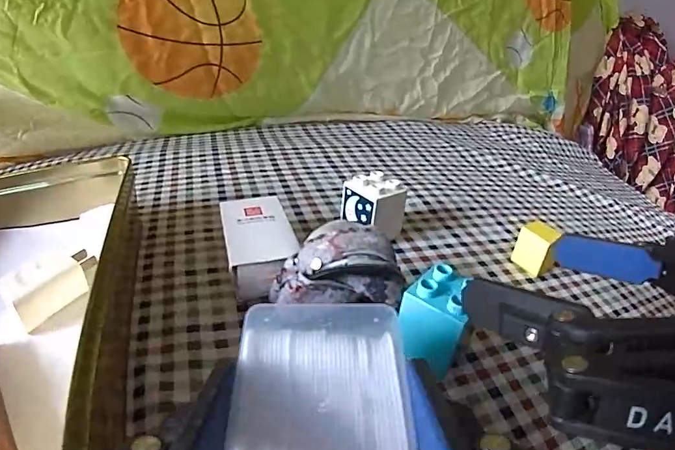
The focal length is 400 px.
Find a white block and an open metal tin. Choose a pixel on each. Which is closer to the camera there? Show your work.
White block: pixel (375, 204), depth ~ 24.7 cm
Open metal tin: pixel (98, 279), depth ~ 14.5 cm
Comparison: 14.5 < 24.7
Closer: open metal tin
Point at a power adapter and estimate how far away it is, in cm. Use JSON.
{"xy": [46, 286], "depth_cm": 17.5}
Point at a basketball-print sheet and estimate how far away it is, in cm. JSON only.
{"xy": [189, 19], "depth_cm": 33.2}
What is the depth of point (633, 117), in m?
0.586
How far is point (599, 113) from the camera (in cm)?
62.4
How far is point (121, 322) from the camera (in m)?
0.172
